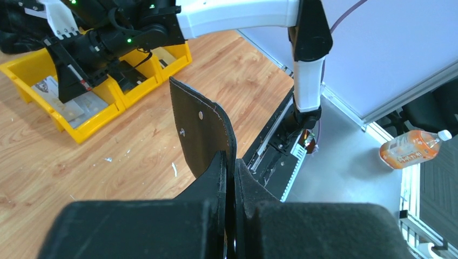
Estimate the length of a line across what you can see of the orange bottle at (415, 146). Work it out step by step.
True size ≈ 10.6 cm
Edge pixels: (411, 131), (421, 162)
Size in pixels = √((421 - 411)² + (162 - 131)²) = 33 px
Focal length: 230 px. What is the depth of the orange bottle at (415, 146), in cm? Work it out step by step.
Distance = focal length · true size / size in pixels = 230 · 10.6 / 33 = 73.9 cm
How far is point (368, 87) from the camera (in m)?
0.830
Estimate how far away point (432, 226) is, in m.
2.089
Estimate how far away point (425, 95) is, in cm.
215.6
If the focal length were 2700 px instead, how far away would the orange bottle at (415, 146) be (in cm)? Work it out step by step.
Distance = focal length · true size / size in pixels = 2700 · 10.6 / 33 = 867.3 cm
